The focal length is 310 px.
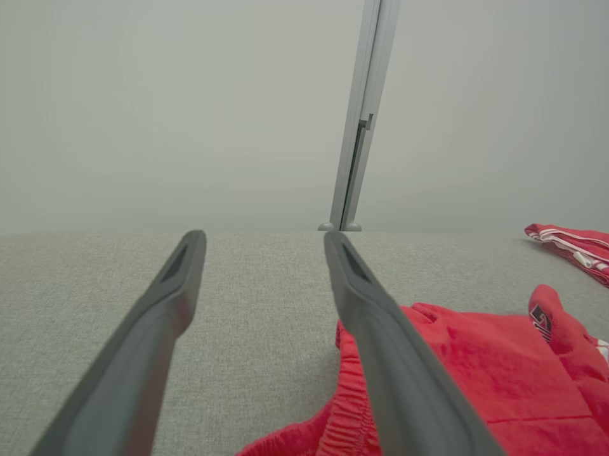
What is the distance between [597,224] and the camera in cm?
90.9

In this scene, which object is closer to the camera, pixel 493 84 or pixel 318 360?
pixel 318 360

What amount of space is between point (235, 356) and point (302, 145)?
0.519m

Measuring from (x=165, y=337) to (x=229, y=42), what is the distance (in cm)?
62.6

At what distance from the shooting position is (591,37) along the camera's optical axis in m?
0.666

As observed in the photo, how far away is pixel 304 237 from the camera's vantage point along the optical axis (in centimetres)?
44.3

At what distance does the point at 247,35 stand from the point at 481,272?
1.801 feet

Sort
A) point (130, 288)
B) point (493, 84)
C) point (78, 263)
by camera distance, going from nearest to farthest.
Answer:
point (130, 288), point (78, 263), point (493, 84)

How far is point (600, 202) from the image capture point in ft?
2.877

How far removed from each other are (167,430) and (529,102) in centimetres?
88.4

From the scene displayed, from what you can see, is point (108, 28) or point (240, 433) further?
point (108, 28)

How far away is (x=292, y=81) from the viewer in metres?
0.612

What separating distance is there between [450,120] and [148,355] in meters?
0.779

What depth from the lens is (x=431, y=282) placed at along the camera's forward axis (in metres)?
0.359

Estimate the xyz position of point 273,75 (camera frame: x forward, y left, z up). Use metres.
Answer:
(0.601, 0.062, 0.301)

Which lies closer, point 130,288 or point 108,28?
point 130,288

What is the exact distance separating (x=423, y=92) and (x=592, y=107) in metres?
0.423

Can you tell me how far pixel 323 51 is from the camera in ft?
1.958

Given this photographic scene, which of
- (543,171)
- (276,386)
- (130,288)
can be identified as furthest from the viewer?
(543,171)

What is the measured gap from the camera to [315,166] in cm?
70.2

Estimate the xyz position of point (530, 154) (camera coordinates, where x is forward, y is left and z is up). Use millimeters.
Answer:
(775, -538, 177)

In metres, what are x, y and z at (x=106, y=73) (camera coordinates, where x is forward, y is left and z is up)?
(0.543, 0.377, 0.297)

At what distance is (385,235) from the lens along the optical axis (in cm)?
47.2
